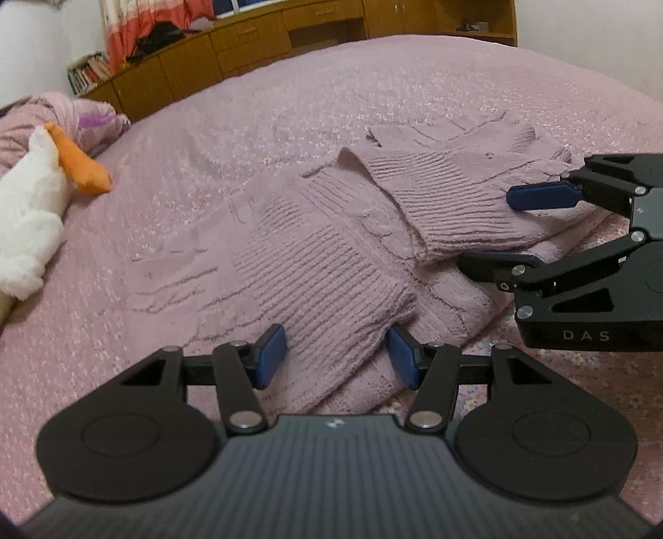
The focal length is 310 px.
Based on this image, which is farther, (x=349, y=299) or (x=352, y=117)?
(x=352, y=117)

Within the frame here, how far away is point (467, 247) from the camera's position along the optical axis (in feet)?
0.58

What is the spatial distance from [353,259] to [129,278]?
0.766 ft

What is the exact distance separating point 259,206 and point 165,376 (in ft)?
0.80

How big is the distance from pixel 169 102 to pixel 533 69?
2211 mm

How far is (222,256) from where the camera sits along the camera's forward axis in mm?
240

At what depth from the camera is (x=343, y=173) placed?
0.25 metres

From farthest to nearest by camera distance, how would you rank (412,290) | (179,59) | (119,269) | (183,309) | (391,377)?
(179,59) > (119,269) > (183,309) > (412,290) > (391,377)

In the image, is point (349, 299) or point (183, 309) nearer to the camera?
point (349, 299)

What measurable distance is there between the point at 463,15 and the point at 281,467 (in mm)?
2713

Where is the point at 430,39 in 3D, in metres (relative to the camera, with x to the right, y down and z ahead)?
(0.404, -0.938, 1.041)

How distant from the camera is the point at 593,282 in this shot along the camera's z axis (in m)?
0.10

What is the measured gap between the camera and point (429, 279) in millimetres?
176

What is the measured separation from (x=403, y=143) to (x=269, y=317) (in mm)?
258

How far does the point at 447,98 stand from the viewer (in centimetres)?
44.3

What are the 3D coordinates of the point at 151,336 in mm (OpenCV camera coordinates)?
(-138, 60, 193)

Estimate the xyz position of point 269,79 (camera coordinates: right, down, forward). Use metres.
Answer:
(-0.222, -0.583, 0.878)

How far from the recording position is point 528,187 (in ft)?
0.60

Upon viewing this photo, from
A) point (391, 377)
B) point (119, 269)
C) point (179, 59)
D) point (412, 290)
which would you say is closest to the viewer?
point (391, 377)

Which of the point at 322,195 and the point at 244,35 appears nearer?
the point at 322,195

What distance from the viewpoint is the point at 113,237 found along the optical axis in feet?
1.15

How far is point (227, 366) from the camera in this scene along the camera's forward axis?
83mm

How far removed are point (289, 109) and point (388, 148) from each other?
302 millimetres
